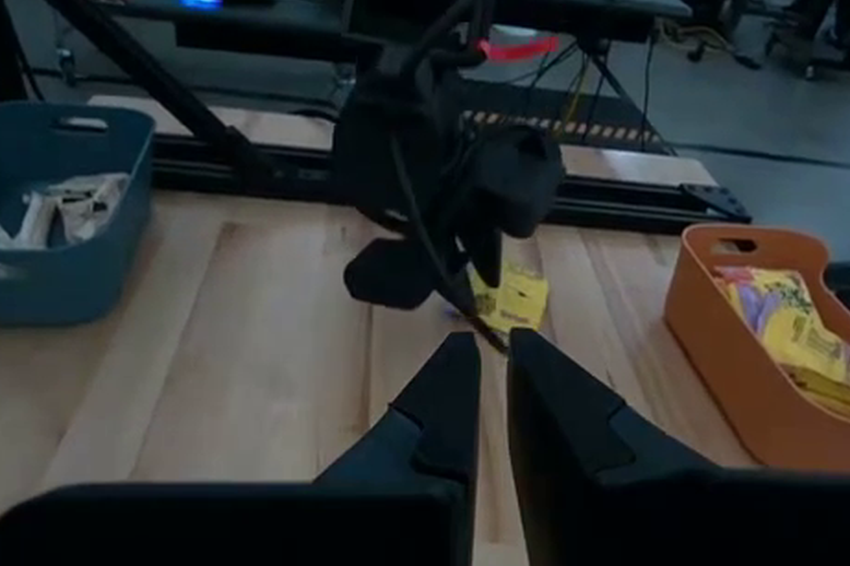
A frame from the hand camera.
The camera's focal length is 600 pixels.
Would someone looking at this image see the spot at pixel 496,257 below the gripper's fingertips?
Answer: No.
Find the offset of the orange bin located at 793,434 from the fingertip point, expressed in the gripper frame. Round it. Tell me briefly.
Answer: 23 centimetres right, 18 centimetres down and 22 centimetres forward, gripper frame.
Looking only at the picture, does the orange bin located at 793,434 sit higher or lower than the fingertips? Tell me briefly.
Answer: The orange bin located at 793,434 is lower in the picture.
